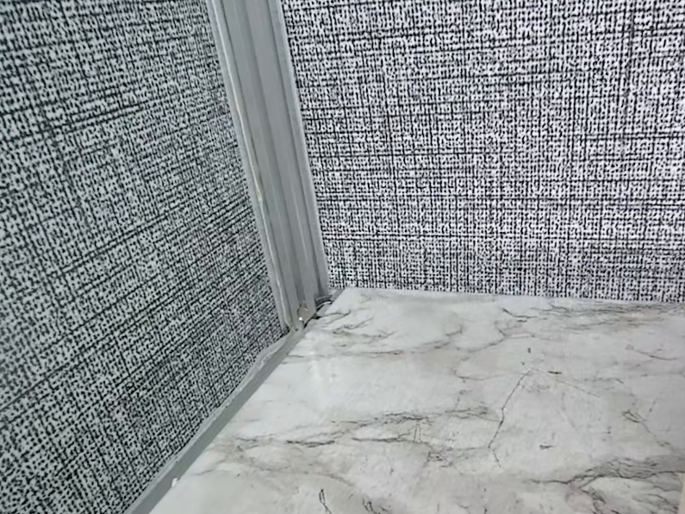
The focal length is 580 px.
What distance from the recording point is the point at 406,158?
0.523 metres

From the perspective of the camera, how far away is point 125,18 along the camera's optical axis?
42.6cm

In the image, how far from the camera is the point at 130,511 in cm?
38.9

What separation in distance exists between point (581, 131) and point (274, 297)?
1.011ft

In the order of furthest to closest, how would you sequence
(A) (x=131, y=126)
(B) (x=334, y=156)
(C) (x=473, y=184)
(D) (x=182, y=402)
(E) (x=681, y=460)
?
1. (B) (x=334, y=156)
2. (C) (x=473, y=184)
3. (D) (x=182, y=402)
4. (A) (x=131, y=126)
5. (E) (x=681, y=460)

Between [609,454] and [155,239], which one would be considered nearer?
[609,454]

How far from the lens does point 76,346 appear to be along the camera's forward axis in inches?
14.72

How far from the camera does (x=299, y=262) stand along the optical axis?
0.557 metres

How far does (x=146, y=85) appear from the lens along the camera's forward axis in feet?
1.444

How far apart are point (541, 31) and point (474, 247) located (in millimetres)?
166

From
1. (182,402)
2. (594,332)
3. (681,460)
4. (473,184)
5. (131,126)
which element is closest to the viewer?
(681,460)

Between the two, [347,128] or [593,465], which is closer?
[593,465]

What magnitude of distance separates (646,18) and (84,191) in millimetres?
389

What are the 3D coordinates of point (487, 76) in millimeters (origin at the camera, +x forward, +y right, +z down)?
(472, 118, -129)

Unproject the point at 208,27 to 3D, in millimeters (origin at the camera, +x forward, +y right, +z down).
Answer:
(502, -96, -157)

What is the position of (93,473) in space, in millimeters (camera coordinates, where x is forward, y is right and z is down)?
(376, -155, 130)

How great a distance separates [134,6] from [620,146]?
0.355 m

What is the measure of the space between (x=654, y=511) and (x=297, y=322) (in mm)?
389

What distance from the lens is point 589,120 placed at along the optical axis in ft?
1.479

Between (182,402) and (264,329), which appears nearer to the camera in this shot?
(182,402)

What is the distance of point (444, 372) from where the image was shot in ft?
1.265

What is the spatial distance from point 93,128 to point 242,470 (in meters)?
0.215

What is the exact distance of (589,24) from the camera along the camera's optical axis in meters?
0.431
